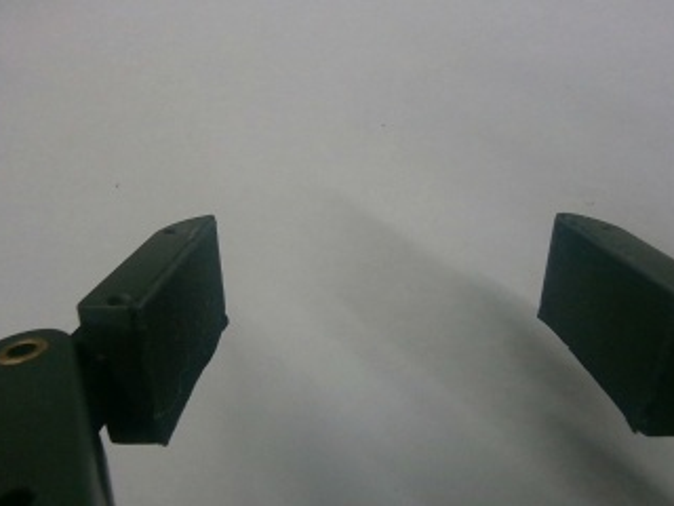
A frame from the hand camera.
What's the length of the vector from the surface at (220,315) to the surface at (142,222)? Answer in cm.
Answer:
9.1 cm.
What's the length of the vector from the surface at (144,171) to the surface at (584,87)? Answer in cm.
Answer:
16.5 cm.
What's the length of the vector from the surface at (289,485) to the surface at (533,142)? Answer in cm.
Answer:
12.2 cm.
